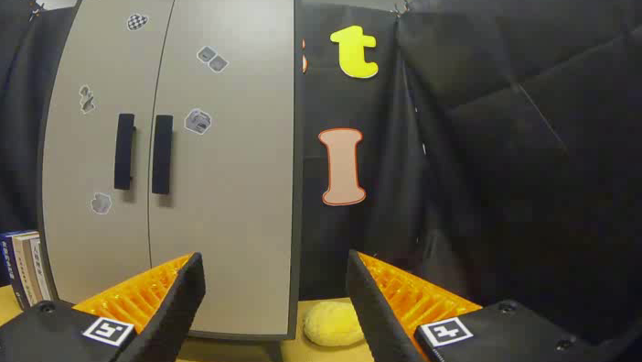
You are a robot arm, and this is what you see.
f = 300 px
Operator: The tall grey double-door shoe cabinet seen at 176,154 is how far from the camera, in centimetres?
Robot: 44.2 cm
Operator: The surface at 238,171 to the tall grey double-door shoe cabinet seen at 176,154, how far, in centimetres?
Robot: 11.2 cm
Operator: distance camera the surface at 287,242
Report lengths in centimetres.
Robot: 47.9 cm
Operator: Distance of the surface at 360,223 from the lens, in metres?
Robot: 1.198 m
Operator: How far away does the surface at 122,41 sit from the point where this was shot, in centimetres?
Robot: 40.7 cm
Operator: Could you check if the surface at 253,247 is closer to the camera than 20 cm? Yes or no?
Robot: no
